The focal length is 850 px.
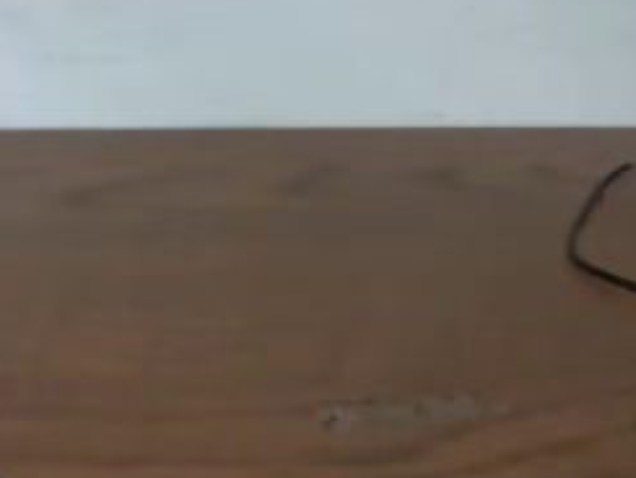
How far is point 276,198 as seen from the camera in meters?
0.532

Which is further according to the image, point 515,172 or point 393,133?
point 393,133

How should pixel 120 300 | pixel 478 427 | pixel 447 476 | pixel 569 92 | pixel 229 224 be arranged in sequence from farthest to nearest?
pixel 569 92, pixel 229 224, pixel 120 300, pixel 478 427, pixel 447 476

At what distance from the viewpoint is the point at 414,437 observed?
34.6 cm

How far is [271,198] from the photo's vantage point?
0.532 metres

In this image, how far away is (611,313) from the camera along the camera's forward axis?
16.42 inches

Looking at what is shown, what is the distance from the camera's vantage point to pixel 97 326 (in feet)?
1.380

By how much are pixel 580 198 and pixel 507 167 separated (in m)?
0.060

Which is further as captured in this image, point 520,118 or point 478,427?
point 520,118

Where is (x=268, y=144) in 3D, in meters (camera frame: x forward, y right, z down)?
(0.602, -0.032, -0.066)

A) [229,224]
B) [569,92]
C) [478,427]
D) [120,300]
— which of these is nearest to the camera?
[478,427]

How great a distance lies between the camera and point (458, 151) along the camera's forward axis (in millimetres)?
587

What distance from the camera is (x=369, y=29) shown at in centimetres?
59.0

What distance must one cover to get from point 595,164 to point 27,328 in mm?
374

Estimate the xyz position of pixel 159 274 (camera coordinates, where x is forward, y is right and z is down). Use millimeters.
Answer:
(459, -81, 19)

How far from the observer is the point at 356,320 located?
419 mm

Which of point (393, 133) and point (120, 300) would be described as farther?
point (393, 133)

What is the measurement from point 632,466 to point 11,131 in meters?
0.483

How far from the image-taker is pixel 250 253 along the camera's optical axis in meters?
0.476

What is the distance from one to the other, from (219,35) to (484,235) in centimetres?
23.7

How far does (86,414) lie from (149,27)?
1.024 feet

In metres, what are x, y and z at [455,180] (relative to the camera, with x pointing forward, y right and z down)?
(0.551, 0.092, -0.038)

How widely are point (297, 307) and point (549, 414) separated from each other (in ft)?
0.455
